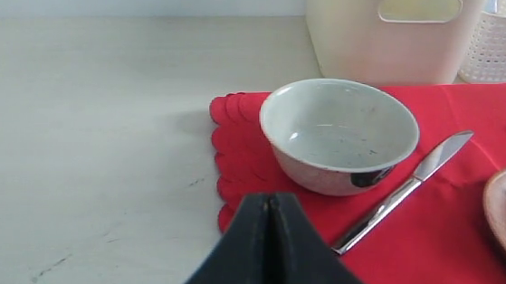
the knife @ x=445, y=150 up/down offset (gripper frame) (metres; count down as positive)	0.10
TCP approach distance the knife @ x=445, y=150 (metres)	0.25
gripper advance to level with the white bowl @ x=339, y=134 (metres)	0.27
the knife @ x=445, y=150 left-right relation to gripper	right
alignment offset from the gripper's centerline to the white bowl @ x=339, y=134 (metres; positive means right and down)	0.07, 0.09
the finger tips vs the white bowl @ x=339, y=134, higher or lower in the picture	lower
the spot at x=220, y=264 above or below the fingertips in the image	below
